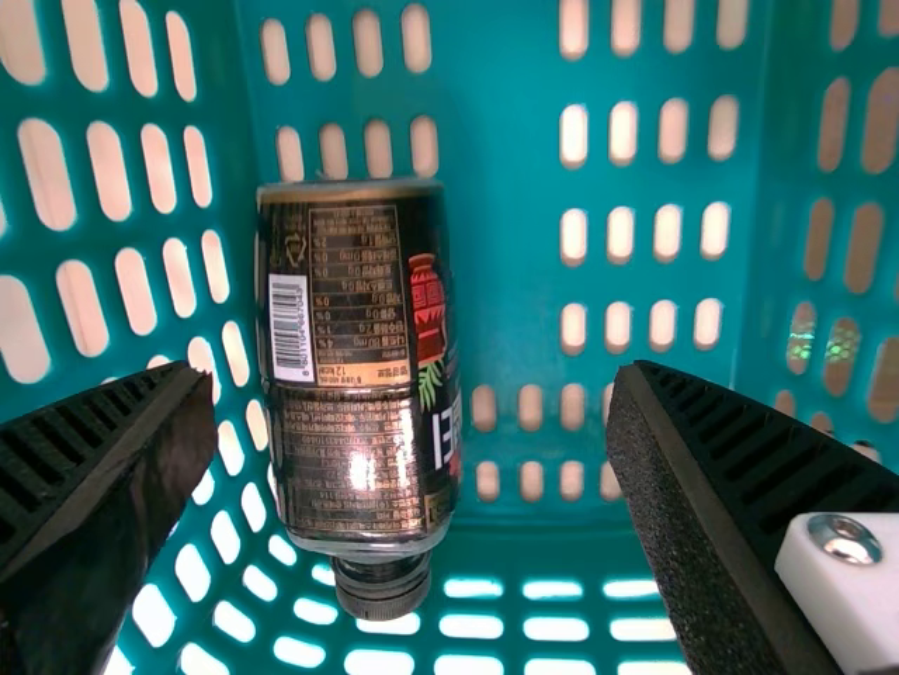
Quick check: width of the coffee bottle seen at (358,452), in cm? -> 6 centimetres
